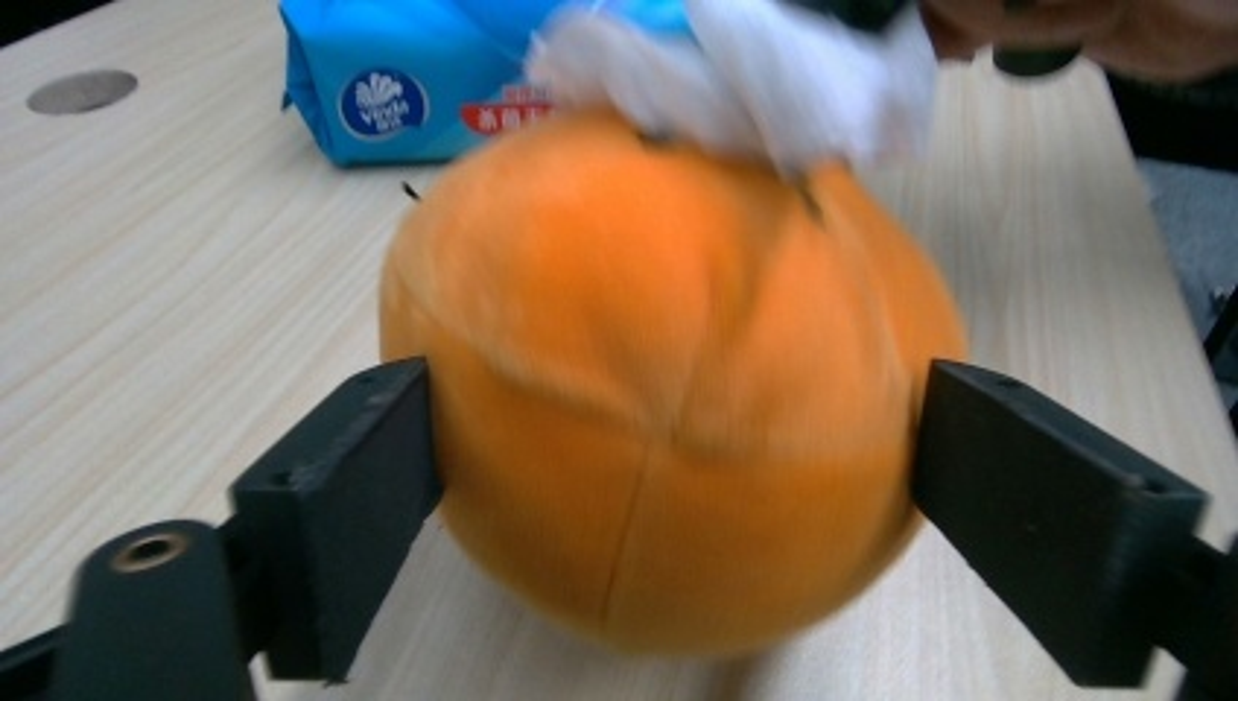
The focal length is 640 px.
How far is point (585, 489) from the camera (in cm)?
8.1
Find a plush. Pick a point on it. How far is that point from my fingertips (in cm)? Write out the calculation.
Where the fingertips would meet: pixel (672, 392), depth ≈ 11.4 cm
Plush: pixel (673, 311), depth ≈ 7.9 cm
Ahead = object depth - fingertip depth = 7.9 - 11.4 = -3.5 cm
Right of the fingertips ≈ -0.3 cm
Down from the fingertips ≈ -1.2 cm
Total distance = √(ahead² + right² + down²) = √((-3.5)² + (-0.3)² + (-1.2)²) = 3.7 cm
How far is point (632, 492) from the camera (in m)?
0.08
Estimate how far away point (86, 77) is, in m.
0.34
